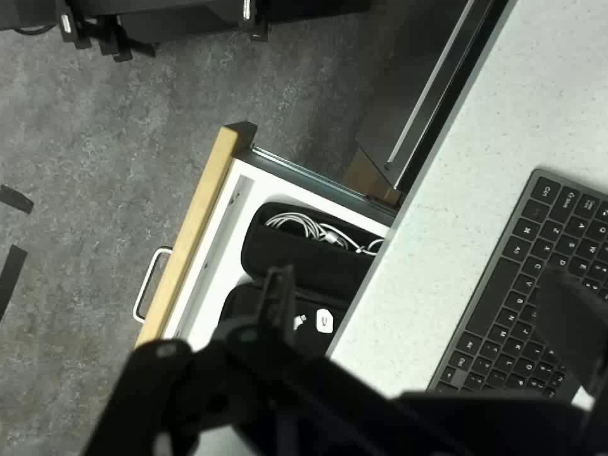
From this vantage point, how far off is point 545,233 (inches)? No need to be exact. 17in
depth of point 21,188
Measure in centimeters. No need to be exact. 135cm
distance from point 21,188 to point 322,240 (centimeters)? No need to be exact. 113cm
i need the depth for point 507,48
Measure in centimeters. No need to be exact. 41cm
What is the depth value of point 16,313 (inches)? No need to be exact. 57in
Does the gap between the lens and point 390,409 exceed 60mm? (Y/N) Y
